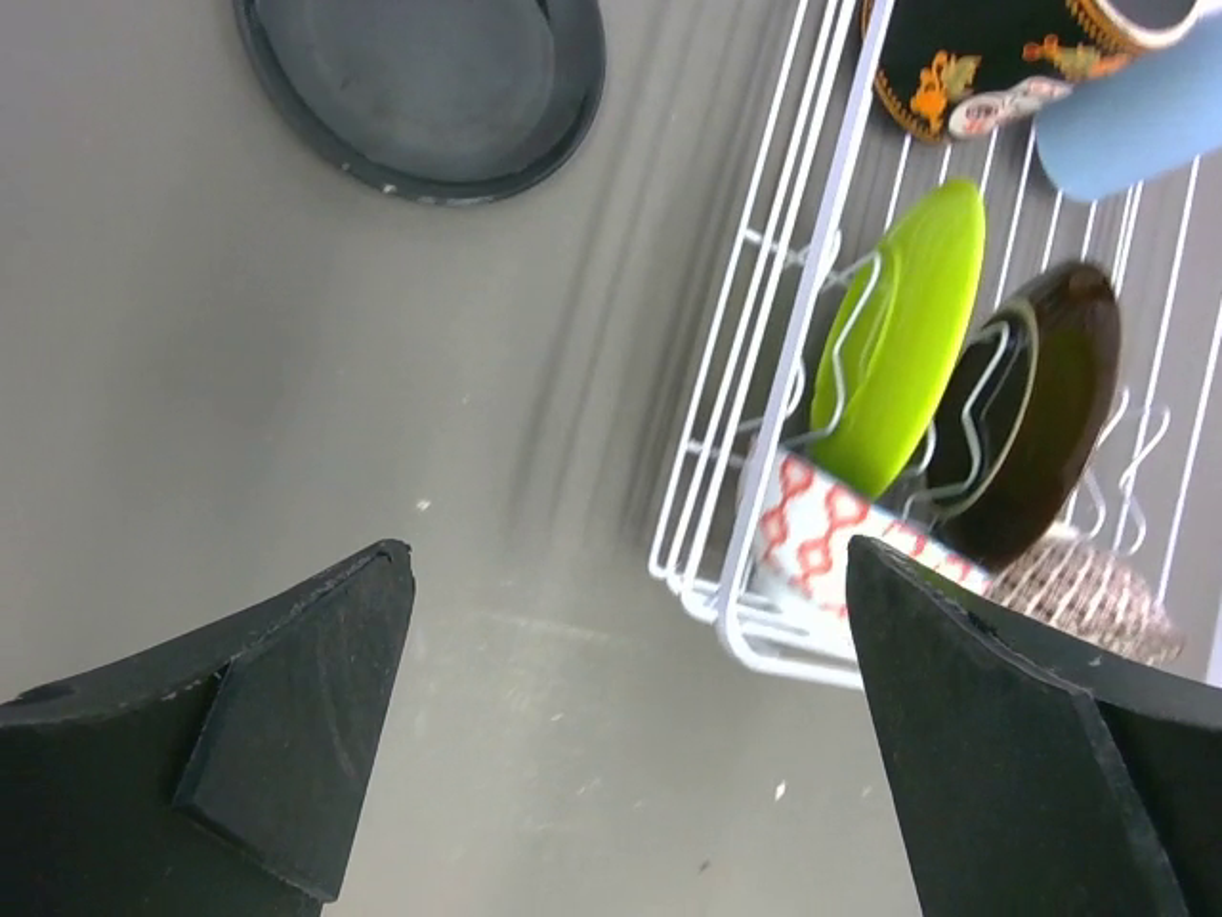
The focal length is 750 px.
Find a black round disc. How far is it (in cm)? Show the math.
Position in the image: (421, 86)
Edge pixels: (273, 103), (598, 103)
Span in pixels = 598 - 273 = 325 px
True span ≈ 14.0 cm
Depth = focal length * true span / span in pixels = 750 * 14.0 / 325 = 32.3 cm
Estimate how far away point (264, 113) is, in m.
0.297
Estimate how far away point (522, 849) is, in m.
0.350
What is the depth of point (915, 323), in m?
0.285
